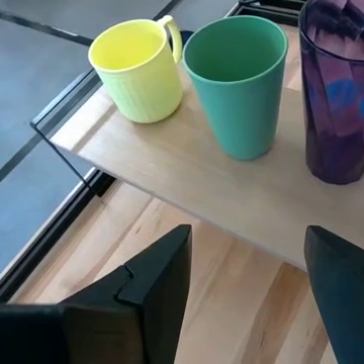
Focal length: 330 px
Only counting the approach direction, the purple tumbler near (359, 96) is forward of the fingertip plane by twelve centimetres.
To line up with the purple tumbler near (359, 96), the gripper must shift right.
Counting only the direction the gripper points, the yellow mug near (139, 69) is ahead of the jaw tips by twenty-five centimetres.
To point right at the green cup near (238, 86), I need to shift zero centimetres left and four centimetres up.
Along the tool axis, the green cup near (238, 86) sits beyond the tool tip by sixteen centimetres.
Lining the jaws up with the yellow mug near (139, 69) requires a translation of ten centimetres left and five centimetres up.
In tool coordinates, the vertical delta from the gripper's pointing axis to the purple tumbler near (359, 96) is four centimetres up.
